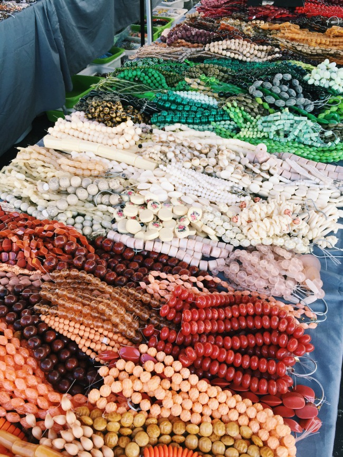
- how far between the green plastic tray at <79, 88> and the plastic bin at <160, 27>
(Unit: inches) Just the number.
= 37
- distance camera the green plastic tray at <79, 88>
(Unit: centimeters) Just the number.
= 367
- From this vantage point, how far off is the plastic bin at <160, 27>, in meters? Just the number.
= 4.12
